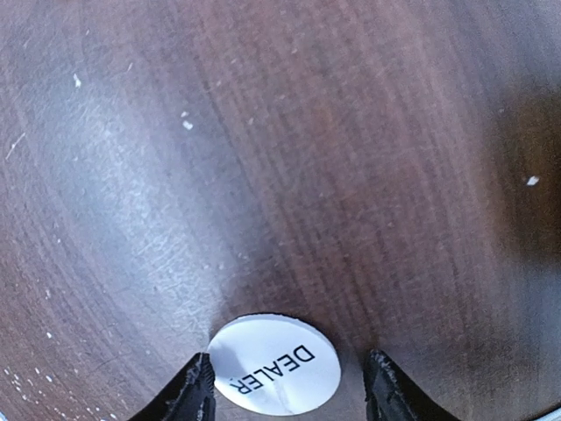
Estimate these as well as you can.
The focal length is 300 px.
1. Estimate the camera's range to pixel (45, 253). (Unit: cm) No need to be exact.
9 centimetres
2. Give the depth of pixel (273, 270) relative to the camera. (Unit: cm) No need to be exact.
9 centimetres
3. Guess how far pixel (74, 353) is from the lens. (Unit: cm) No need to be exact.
11 centimetres
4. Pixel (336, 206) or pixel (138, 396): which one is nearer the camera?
Pixel (336, 206)
